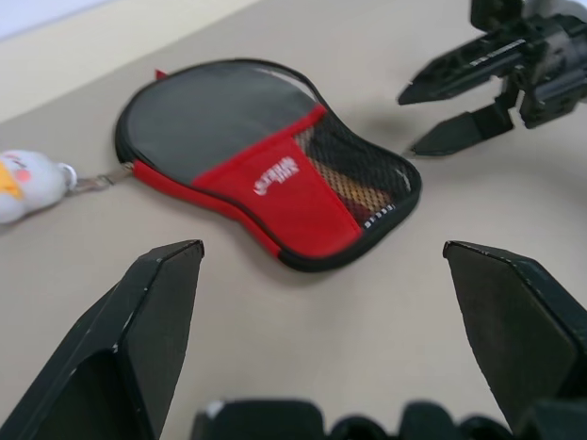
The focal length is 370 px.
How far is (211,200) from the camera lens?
26.4 cm

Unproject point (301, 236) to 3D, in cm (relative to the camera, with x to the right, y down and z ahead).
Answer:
(0.6, 1.0, 24.3)

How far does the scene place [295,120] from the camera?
0.324 metres

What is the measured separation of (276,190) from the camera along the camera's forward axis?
0.884 ft

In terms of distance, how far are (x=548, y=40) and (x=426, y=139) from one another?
97mm

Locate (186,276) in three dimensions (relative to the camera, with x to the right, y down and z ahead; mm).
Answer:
(-26, 14, 90)

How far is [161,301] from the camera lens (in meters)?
0.073

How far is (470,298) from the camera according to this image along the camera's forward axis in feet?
0.301

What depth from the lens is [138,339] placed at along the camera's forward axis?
0.209 feet

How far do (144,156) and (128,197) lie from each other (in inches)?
1.56

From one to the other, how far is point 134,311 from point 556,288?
0.252 ft

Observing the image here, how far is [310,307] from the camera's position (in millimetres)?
224

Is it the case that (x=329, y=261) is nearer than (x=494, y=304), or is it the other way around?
(x=494, y=304)

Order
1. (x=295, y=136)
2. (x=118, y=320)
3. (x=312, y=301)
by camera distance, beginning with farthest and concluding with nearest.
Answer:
(x=295, y=136)
(x=312, y=301)
(x=118, y=320)

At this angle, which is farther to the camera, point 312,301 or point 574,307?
point 312,301

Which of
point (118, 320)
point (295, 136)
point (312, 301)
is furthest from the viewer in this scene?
point (295, 136)

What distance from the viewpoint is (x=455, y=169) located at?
0.289 m

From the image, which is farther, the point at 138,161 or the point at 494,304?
the point at 138,161

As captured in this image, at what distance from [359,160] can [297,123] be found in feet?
0.223

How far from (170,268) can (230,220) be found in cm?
18.8

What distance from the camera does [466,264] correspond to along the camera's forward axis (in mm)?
95

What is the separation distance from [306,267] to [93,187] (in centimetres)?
17.9

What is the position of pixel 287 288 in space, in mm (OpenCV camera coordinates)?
(-3, 43, 232)
